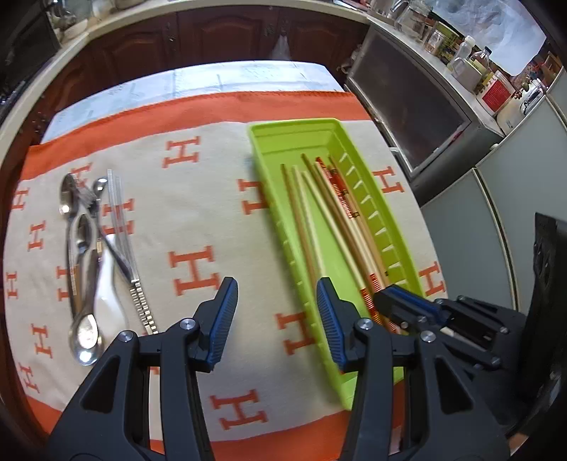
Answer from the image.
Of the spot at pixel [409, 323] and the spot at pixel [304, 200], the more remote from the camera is the spot at pixel [304, 200].
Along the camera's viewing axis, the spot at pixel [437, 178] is 555 millimeters out.
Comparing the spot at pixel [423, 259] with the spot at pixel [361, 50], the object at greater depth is the spot at pixel [361, 50].
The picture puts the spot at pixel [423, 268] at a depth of 230 millimeters.
